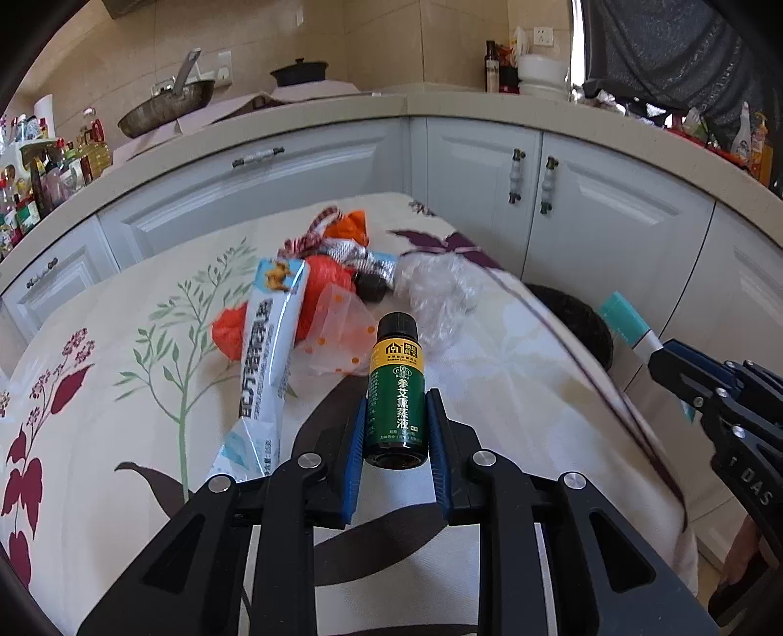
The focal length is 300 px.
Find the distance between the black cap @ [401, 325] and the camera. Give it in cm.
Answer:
Roughly 13.7 centimetres from the viewpoint.
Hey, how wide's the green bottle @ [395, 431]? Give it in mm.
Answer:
Maybe 22 millimetres.
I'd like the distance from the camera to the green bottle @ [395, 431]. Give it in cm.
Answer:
The camera is 10.0 centimetres from the green bottle @ [395, 431].
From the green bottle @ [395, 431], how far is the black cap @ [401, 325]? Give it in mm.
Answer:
approx 52 millimetres
